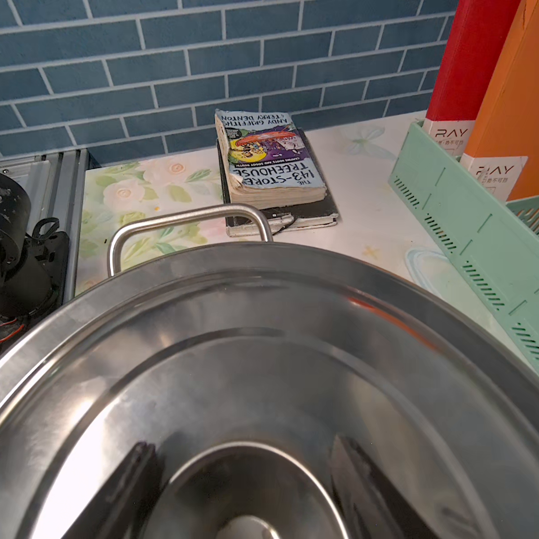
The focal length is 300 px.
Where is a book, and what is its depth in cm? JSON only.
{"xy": [272, 174], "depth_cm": 42.7}
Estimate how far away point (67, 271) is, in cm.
38.8
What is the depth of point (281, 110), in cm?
58.0
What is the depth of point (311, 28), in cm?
49.1
